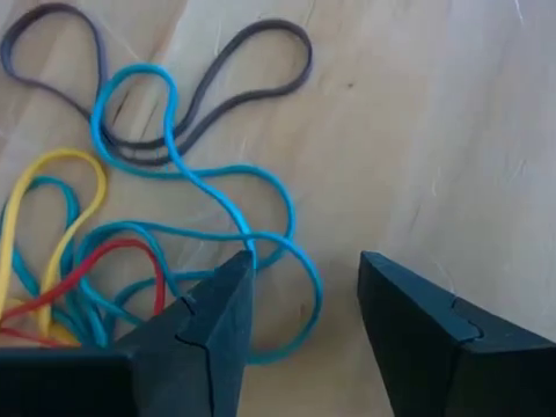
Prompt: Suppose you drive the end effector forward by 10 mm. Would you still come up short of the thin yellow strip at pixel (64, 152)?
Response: yes

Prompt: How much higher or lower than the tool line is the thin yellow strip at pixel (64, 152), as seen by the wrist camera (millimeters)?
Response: up 28 mm

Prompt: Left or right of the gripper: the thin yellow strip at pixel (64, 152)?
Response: left

